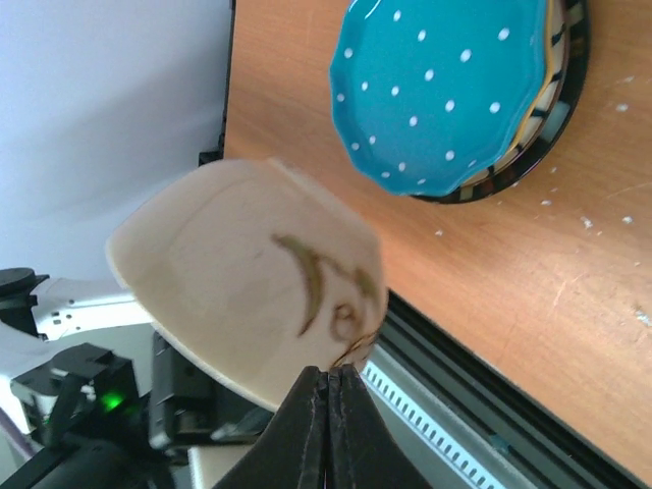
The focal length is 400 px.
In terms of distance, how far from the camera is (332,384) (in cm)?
8.1

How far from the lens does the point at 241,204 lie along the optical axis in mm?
133

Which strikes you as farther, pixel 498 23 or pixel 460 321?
pixel 460 321

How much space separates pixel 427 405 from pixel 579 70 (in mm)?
378

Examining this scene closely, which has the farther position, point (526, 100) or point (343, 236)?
point (526, 100)

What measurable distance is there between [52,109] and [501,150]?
59.2 centimetres

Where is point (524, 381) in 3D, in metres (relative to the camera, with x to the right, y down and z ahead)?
(0.190, 0.133, 0.378)

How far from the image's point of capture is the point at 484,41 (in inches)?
11.19

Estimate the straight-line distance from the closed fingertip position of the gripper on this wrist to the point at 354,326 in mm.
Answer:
39

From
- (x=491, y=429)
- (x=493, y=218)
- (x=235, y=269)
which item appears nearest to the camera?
(x=235, y=269)

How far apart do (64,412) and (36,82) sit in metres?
0.479

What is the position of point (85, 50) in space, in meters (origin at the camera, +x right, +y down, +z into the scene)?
(-0.332, -0.265, 0.544)

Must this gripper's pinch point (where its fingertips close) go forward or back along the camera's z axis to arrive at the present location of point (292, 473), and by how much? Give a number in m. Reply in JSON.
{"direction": "back", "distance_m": 0.044}

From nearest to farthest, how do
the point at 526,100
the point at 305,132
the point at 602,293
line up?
the point at 526,100 → the point at 602,293 → the point at 305,132

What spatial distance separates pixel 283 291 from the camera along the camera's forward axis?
0.124 meters

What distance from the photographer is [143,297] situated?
4.66 inches

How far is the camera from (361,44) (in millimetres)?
367

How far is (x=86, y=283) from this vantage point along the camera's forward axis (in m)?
0.464

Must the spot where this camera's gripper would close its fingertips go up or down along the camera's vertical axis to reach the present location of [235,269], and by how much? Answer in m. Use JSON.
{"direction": "up", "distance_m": 0.024}

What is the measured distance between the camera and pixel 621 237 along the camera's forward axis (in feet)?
0.967

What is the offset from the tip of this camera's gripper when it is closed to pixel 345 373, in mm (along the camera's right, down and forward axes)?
(3, -5, -12)

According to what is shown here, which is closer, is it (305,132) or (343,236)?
(343,236)

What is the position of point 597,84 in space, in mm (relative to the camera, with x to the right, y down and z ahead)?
(196, -114, 284)

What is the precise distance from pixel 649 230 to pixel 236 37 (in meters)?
0.558

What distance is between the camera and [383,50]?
351 mm

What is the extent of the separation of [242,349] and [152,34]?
627 mm

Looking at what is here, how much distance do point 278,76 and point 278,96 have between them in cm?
2.5
